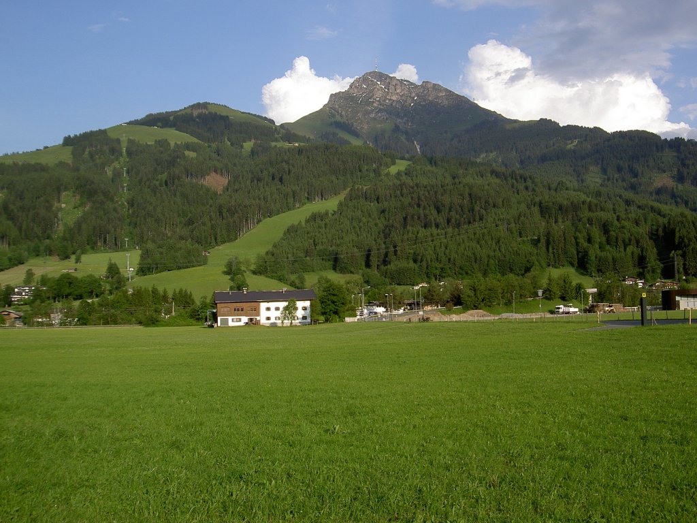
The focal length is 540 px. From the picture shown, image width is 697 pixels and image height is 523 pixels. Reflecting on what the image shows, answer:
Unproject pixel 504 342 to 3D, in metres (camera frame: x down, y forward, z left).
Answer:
(5.44, 36.31, -10.53)

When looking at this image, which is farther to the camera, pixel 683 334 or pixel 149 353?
pixel 149 353

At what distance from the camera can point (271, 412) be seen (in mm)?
14758

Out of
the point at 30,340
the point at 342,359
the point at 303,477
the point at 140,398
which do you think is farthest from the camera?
the point at 30,340

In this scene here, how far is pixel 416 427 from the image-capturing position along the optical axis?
40.6 feet

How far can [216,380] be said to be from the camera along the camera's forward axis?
891 inches

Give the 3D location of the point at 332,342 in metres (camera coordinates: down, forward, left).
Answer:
(7.08, 47.31, 1.40)

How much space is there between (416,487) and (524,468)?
203cm

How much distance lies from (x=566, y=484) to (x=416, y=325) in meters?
65.8

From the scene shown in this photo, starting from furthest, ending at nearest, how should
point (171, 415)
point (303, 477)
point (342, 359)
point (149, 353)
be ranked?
point (149, 353), point (342, 359), point (171, 415), point (303, 477)

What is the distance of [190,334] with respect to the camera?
78.2m

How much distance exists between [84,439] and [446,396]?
9760 mm

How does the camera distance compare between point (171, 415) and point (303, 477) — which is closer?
point (303, 477)

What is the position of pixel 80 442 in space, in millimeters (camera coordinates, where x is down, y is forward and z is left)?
(4045, 12016, 5973)

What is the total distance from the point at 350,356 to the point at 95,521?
24254 millimetres

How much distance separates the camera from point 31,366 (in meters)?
31.2

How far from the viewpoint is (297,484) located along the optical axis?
8.78m

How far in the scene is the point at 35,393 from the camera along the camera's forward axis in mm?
19812

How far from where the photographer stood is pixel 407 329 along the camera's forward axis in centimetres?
6462

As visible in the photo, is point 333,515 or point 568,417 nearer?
point 333,515

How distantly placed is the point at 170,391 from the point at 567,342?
24.3 meters

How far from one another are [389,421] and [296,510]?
17.9ft

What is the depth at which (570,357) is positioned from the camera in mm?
25297
